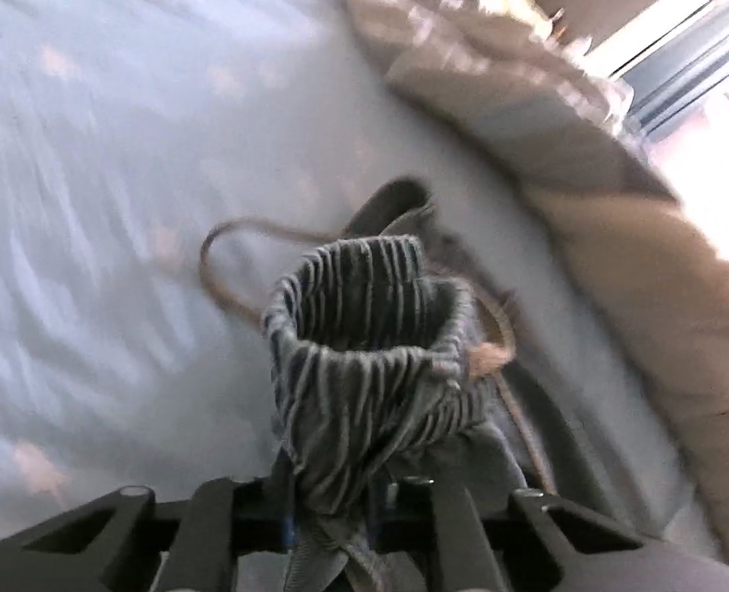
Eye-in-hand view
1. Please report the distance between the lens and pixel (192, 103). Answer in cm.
Estimated at 32.4 cm.
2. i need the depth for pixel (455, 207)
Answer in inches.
Estimated at 18.3 in.
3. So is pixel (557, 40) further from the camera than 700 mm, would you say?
yes
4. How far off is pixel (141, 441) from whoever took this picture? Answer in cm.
About 20.4 cm.
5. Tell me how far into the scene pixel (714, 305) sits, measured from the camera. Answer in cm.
46.2 cm or so.
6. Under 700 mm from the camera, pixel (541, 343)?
yes
